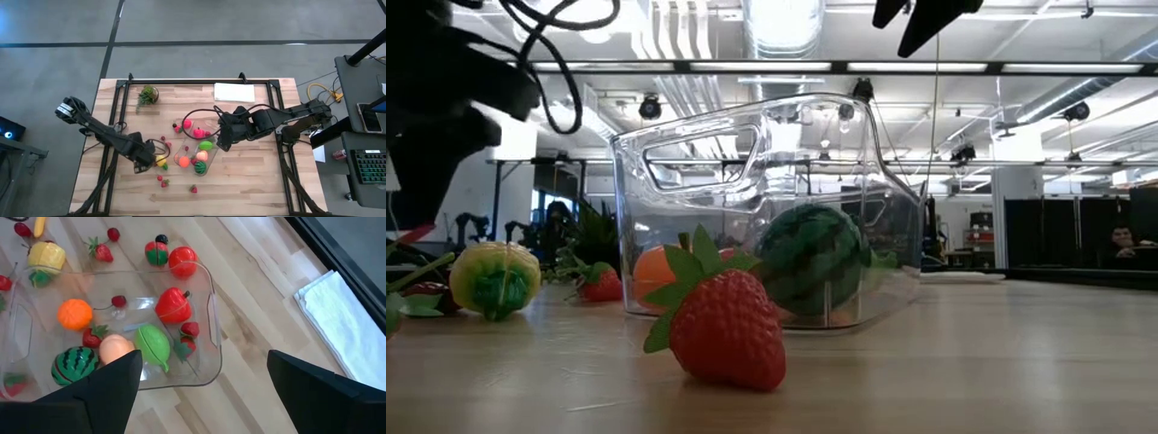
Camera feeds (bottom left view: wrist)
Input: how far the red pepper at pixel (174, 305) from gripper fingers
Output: roughly 21 centimetres
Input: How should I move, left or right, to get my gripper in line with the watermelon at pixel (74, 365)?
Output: I'd say left.
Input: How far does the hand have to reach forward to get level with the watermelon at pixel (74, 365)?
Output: 13 centimetres along the approach axis.
